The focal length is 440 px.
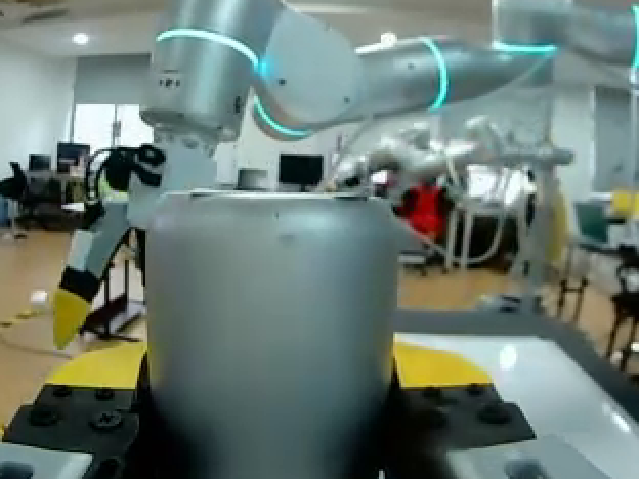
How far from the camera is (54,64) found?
189.70 inches

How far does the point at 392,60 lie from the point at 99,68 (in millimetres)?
5700

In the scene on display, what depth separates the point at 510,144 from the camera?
1.815 meters

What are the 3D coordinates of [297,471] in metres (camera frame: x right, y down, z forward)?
(-0.003, 0.048, 0.080)

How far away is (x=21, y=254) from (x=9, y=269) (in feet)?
1.792

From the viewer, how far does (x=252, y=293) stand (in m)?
0.075

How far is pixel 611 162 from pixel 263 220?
5552mm

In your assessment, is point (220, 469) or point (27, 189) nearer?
point (220, 469)

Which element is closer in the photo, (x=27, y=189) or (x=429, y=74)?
(x=429, y=74)

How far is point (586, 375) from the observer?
1.769 feet

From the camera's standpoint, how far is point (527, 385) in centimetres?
53.1

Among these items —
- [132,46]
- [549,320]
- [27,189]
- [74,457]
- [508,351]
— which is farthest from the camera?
[132,46]

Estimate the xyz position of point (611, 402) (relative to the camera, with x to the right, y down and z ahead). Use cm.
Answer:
(38.5, 23.3, 45.1)

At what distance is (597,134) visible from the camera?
429.7cm

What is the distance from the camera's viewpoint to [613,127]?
4.218 metres

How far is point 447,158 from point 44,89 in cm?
552.0

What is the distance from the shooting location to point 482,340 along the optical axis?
70.8 centimetres
